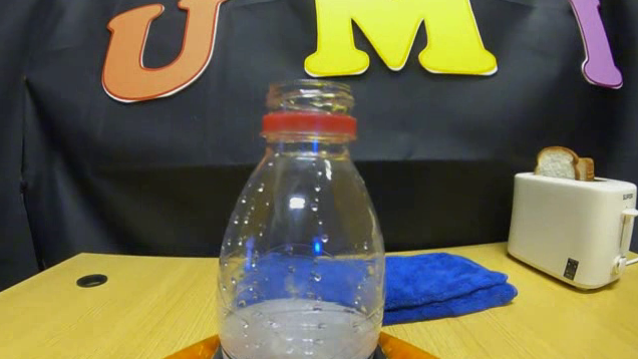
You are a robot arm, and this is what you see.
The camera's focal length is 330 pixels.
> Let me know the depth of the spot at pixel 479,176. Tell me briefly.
Roughly 47.2 centimetres.
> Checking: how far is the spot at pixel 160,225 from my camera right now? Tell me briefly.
Approximately 51.2 centimetres.
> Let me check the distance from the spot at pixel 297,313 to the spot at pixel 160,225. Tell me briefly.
About 51.0 centimetres, straight-line.
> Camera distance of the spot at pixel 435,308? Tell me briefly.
28.6 centimetres, roughly.
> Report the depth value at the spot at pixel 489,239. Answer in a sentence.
I'd say 50.5 centimetres.
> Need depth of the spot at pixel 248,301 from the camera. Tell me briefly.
Roughly 9.1 centimetres from the viewpoint.
